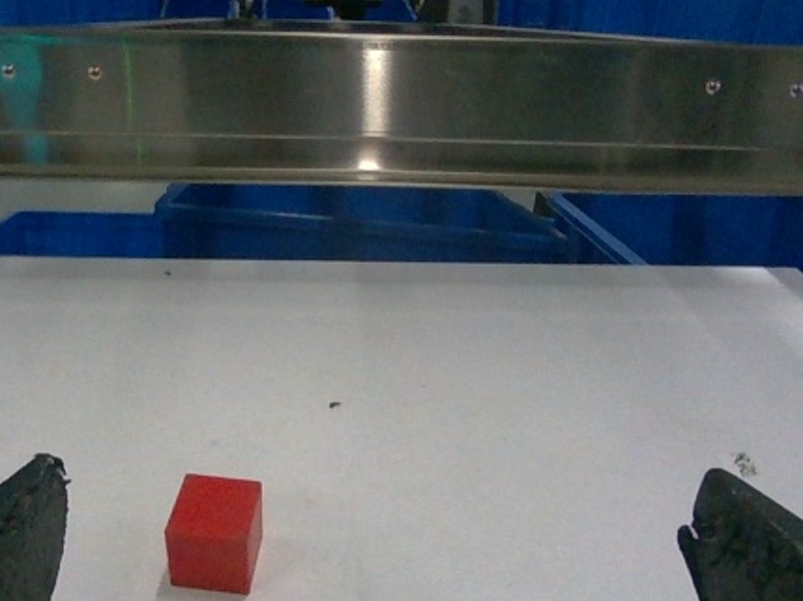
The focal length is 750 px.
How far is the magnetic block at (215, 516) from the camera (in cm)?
31.4
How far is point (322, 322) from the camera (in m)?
0.520
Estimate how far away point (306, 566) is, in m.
0.338
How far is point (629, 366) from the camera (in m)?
0.487
